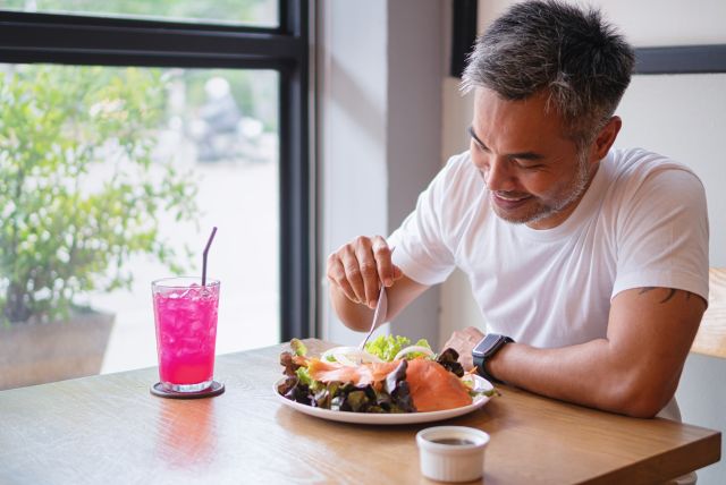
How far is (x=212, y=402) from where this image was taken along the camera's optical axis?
67.0 inches

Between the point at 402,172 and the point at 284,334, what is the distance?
712mm

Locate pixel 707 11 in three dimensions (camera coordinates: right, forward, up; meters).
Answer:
(0.80, 2.44, 0.54)

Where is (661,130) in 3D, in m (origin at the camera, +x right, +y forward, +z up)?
(0.73, 2.55, 0.27)

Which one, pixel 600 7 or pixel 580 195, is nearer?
pixel 580 195

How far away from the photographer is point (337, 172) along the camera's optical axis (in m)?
3.28

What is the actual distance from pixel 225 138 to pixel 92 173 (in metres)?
0.47

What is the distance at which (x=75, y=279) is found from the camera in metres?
3.00

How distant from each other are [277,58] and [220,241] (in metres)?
0.61

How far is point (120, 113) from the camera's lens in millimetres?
3037

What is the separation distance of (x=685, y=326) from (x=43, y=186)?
1.88m

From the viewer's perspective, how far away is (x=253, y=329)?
3420 mm

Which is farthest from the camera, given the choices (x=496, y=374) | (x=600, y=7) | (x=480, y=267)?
(x=600, y=7)

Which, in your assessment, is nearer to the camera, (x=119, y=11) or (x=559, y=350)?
(x=559, y=350)

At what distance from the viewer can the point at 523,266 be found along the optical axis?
6.72 ft

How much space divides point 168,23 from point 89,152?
0.44 m

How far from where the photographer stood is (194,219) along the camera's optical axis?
3248 mm

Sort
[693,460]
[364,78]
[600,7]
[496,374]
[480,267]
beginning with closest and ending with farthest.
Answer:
[693,460]
[496,374]
[480,267]
[600,7]
[364,78]

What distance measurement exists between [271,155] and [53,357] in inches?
36.7

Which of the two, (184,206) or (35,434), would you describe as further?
(184,206)

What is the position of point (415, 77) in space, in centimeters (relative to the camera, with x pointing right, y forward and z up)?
(16, 315, 50)

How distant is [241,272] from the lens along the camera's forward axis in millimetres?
3375

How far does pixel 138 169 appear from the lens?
10.2 ft
